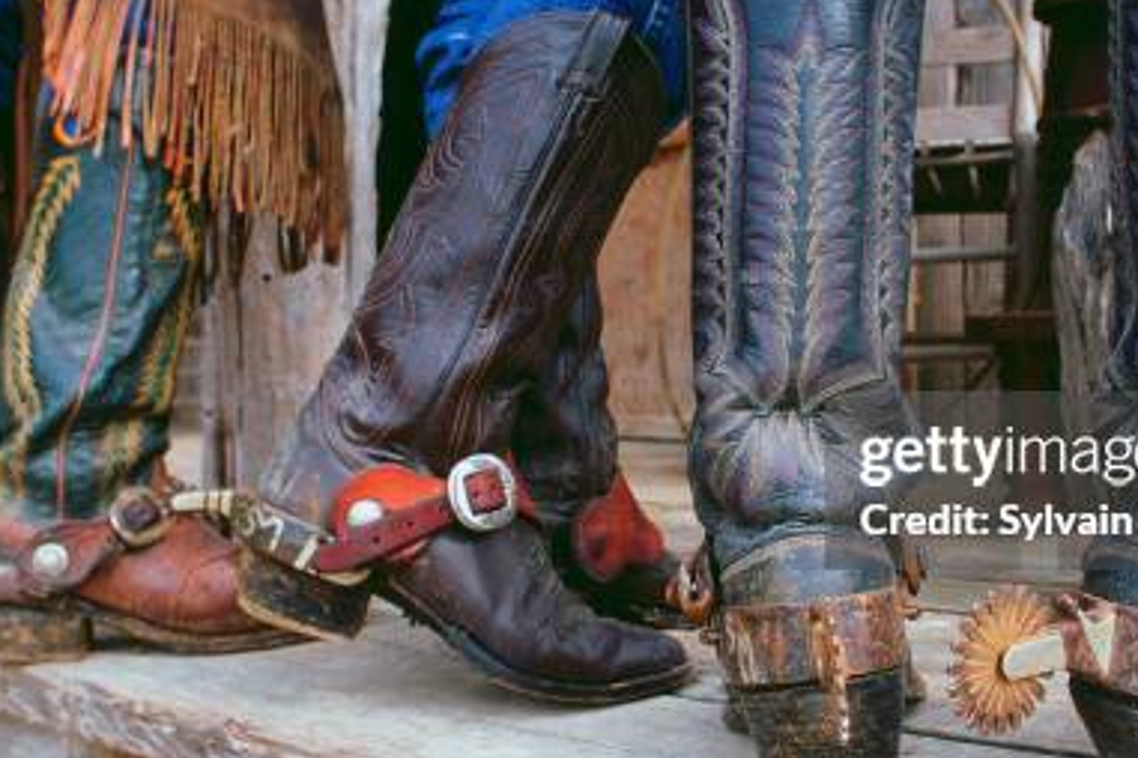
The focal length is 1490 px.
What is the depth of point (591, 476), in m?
1.353
